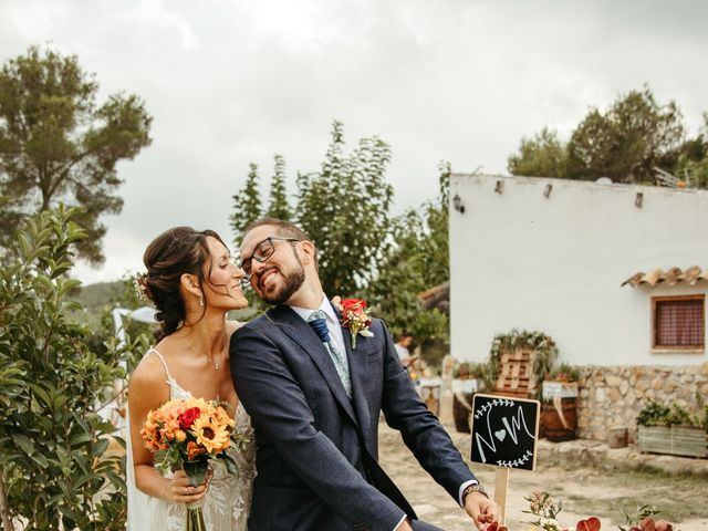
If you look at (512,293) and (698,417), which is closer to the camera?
(698,417)

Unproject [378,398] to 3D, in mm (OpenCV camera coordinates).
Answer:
(88, 470, 3104)

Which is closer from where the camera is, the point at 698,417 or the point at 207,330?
the point at 207,330

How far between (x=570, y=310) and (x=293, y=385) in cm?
1095

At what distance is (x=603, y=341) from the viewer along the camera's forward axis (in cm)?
1271

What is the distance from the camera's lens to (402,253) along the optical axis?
42.3 ft

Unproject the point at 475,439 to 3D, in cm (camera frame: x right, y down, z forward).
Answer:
(48, 69, 351)

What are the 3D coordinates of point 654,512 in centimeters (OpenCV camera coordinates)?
(87, 71, 254)

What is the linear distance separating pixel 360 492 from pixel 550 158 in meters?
32.8

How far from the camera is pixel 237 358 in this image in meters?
2.89

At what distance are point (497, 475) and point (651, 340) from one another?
9.38 metres

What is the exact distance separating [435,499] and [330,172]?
508 cm

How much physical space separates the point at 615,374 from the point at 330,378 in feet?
33.8

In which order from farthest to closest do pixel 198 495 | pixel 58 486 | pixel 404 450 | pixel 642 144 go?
pixel 642 144, pixel 404 450, pixel 58 486, pixel 198 495

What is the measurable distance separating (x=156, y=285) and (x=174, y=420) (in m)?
0.67

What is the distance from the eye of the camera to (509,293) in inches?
556

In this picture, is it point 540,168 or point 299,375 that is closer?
point 299,375

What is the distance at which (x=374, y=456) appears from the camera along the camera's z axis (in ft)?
9.82

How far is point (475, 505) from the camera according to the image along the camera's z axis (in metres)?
2.95

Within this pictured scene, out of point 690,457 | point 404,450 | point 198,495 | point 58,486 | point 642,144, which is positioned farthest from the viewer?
point 642,144

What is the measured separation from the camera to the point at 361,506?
106 inches

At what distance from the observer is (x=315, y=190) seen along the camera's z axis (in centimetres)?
1239

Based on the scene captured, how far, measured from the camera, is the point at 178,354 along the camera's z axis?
10.2 ft
